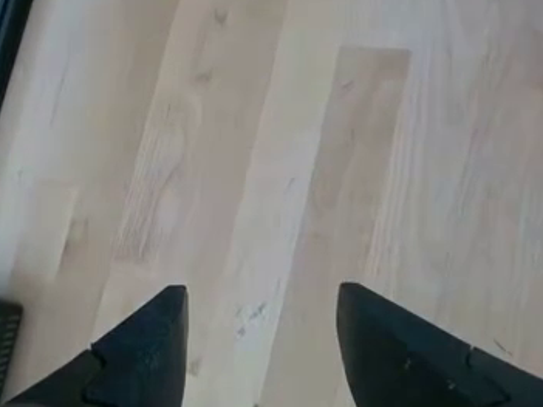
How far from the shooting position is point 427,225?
0.33 meters

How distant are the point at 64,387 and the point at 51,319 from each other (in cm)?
36.3

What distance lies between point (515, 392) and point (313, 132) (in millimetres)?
300

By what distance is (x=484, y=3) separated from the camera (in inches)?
13.45

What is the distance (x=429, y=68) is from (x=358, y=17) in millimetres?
63

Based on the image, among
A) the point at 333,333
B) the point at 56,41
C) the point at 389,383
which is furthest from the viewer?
the point at 56,41

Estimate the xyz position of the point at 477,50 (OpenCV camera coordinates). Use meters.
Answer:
(0.130, -0.097, 0.337)

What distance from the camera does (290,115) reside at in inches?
14.27

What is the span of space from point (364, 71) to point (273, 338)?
7.53 inches

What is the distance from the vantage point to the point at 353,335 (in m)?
0.10

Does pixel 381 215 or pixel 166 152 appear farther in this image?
pixel 166 152

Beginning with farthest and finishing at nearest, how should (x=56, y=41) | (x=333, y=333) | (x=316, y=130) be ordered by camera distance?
(x=56, y=41)
(x=316, y=130)
(x=333, y=333)

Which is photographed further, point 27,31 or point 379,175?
point 27,31

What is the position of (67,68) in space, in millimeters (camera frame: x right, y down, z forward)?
(-180, -119, 425)

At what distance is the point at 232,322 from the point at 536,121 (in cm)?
22.8

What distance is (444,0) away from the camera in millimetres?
349

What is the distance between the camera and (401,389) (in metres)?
0.08

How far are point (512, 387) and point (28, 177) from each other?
0.43 m

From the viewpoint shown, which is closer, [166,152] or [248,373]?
[248,373]

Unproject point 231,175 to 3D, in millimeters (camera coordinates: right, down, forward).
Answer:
(-30, -20, 365)

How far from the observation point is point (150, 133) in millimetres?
390

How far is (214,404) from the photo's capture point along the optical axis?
33.7 cm

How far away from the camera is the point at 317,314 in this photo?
13.02 inches
